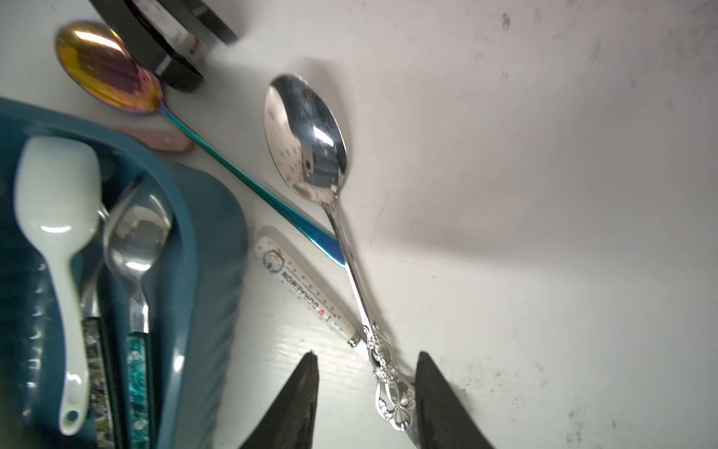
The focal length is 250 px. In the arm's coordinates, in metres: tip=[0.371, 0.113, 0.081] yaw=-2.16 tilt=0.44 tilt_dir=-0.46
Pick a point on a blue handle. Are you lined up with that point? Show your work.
Blue handle: pixel (322, 239)
Spot straight below the gripper: (365, 305)
Offset right in the image ≈ -0.028 m
Offset up in the image ≈ 0.039 m
Image right, in the arm's axes = (cos(yaw), sin(yaw)) = (cos(-2.16), sin(-2.16)) = (-0.556, -0.831)
Image up, in the arm's axes = (-sin(yaw), cos(yaw)) = (0.831, -0.556)
Move = offset right × image right + offset up × image up = -0.028 × (-0.556, -0.831) + 0.039 × (0.831, -0.556) = (0.048, 0.002) m
Goal = tip + move = (0.371, 0.113) + (0.048, 0.002) = (0.419, 0.115) m
Length of the move = √(0.048² + 0.002²) = 0.048 m
Lined up (within 0.02 m)? 0.048 ≥ 0.02, so no
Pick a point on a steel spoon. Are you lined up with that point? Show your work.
Steel spoon: pixel (305, 141)
Spot straight below the gripper: (365, 305)
Offset right in the image ≈ -0.034 m
Offset up in the image ≈ 0.093 m
Image right, in the arm's axes = (cos(yaw), sin(yaw)) = (cos(-2.16), sin(-2.16)) = (-0.556, -0.831)
Image up, in the arm's axes = (-sin(yaw), cos(yaw)) = (0.831, -0.556)
Move = offset right × image right + offset up × image up = -0.034 × (-0.556, -0.831) + 0.093 × (0.831, -0.556) = (0.096, -0.023) m
Goal = tip + move = (0.371, 0.113) + (0.096, -0.023) = (0.467, 0.090) m
Length of the move = √(0.096² + (-0.023)²) = 0.099 m
Lined up (within 0.02 m)? 0.099 ≥ 0.02, so no
